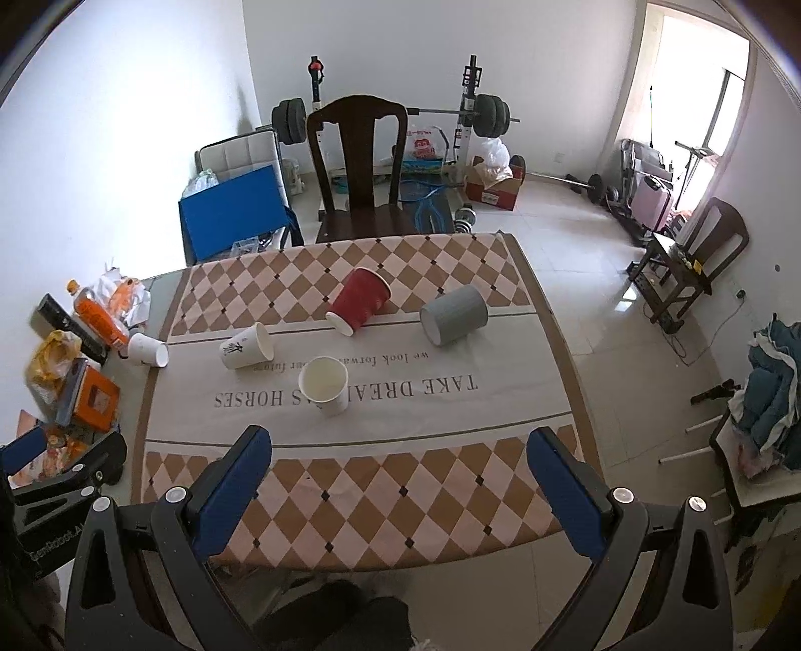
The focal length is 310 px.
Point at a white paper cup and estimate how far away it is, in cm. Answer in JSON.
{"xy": [324, 378], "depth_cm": 45.5}
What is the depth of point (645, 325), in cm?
147.9
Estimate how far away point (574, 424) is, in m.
0.478
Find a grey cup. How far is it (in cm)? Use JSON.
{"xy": [457, 313], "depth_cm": 51.3}
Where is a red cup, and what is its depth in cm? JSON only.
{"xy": [365, 292], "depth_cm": 53.9}
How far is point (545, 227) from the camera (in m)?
1.923
